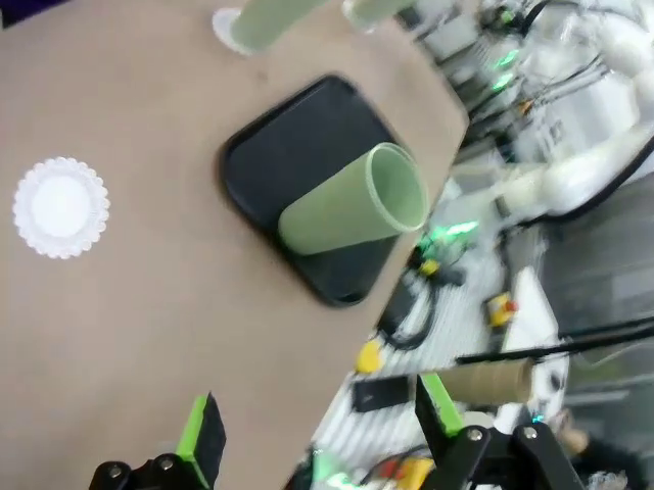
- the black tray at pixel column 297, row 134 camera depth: 19.1in
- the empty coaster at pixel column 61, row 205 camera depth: 10.8in
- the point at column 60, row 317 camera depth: 10.1in
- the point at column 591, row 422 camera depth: 71.3in
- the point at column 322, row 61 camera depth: 22.4in
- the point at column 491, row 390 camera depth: 23.0in
